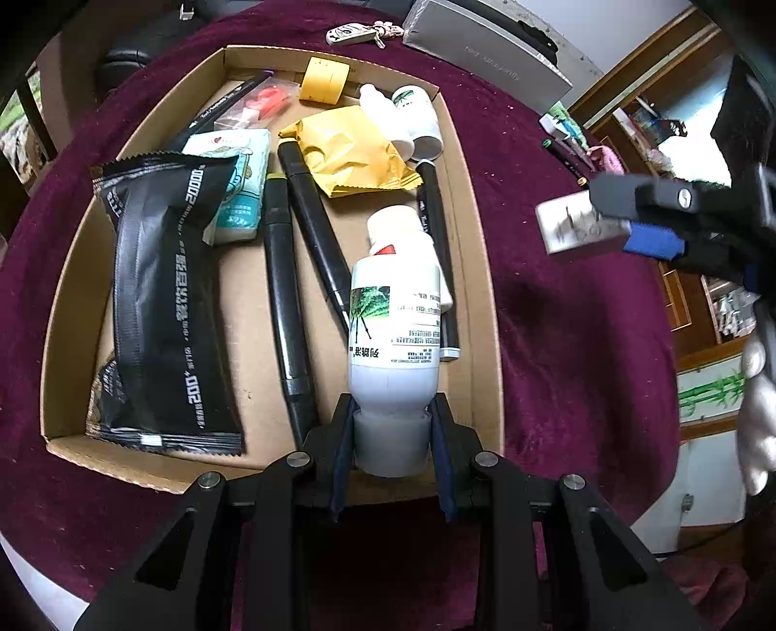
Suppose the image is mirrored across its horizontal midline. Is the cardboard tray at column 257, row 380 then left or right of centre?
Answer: Left
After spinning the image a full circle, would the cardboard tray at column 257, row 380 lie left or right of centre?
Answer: Left
